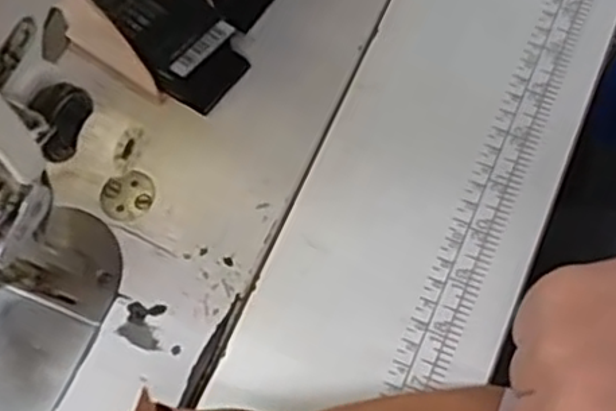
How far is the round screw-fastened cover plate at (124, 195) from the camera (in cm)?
37.7
